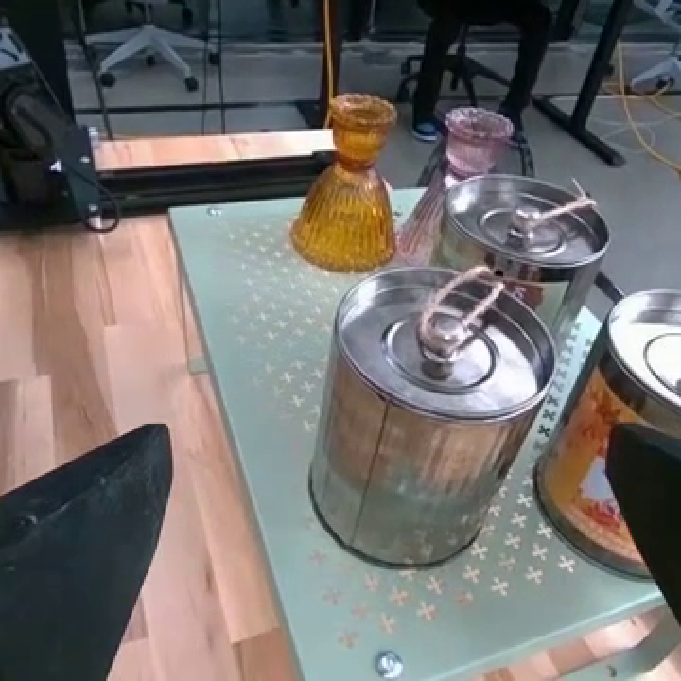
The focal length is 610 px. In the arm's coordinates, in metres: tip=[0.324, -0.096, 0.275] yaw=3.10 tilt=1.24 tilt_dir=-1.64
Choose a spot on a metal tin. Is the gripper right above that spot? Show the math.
Metal tin: at (428, 415)
Where the gripper would land: below the image
Error right in the image ≈ 0.020 m
Error up in the image ≈ 0.056 m
Image right, in the arm's axes = (cos(yaw), sin(yaw)) = (cos(3.10), sin(3.10)) = (-0.999, 0.042)
Image up, in the arm's axes = (-sin(yaw), cos(yaw)) = (-0.042, -0.999)
Move = error right * image right + error up * image up = 0.020 * (-0.999, 0.042) + 0.056 * (-0.042, -0.999) = (-0.022, -0.055) m
Target = tip + move = (0.324, -0.096) + (-0.022, -0.055) = (0.302, -0.151) m
Length of the move = sqrt((-0.022)^2 + (-0.055)^2) = 0.059 m
Lined up (within 0.02 m)? 0.059 >= 0.02, so no
